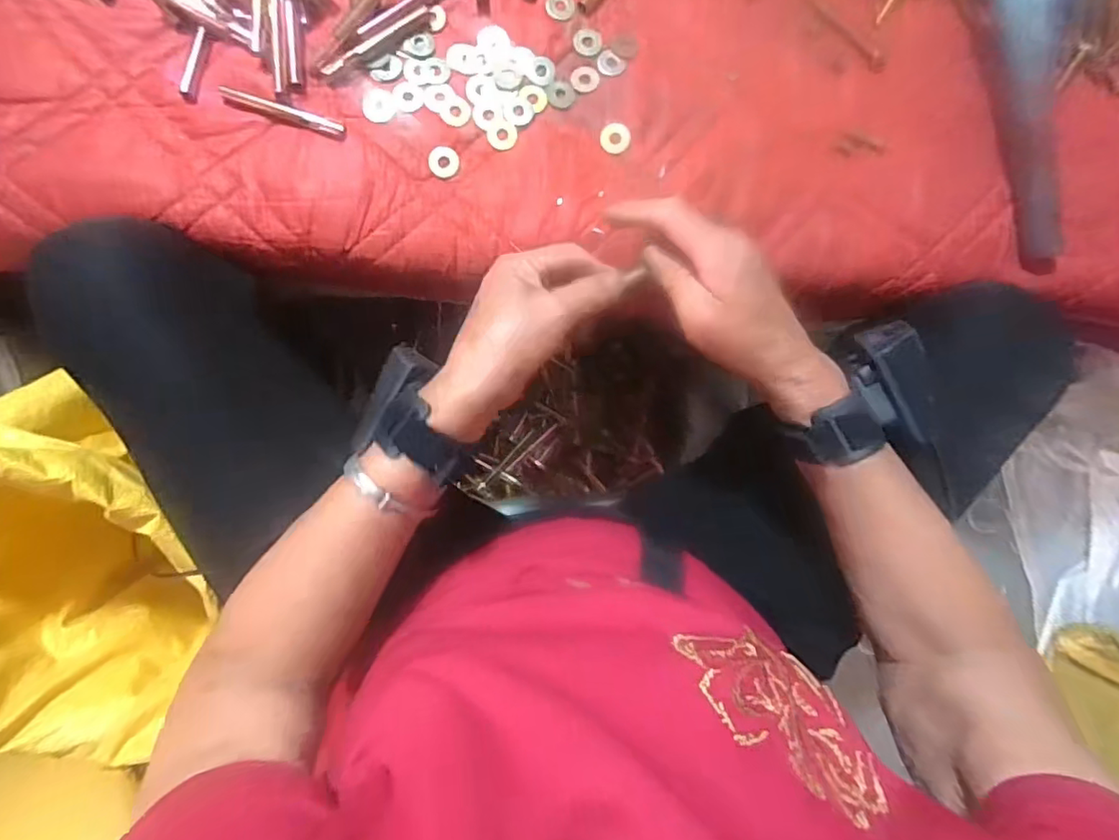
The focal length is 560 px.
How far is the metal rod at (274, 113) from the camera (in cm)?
40.0
